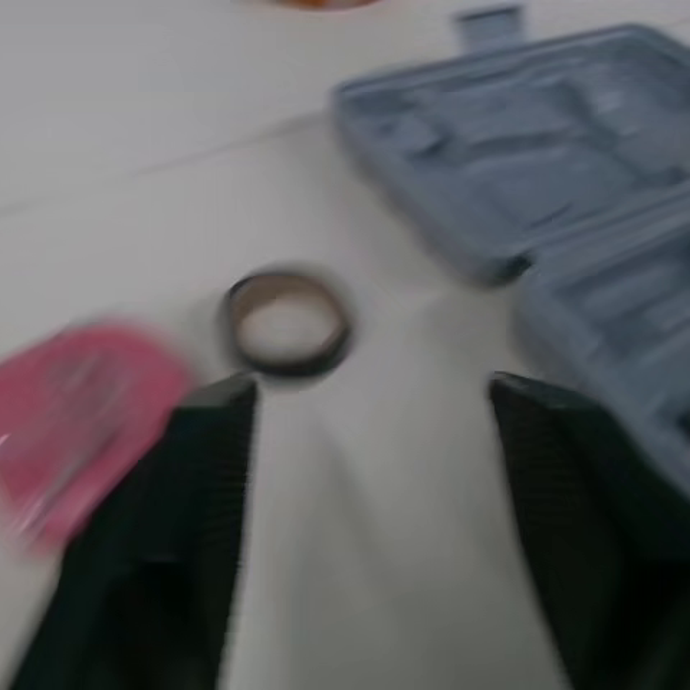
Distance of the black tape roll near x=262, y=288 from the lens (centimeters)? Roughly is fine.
About 20 centimeters.
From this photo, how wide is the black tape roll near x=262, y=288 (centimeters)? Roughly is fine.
About 4 centimeters.
